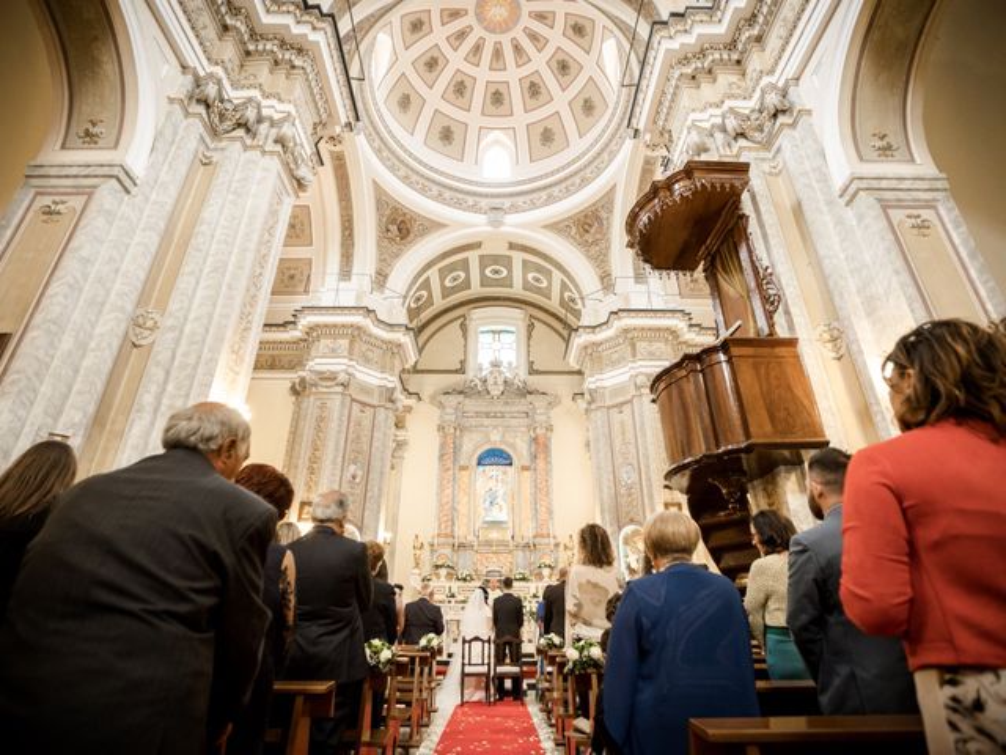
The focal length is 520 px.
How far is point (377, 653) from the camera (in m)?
3.359
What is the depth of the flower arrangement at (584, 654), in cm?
307.2
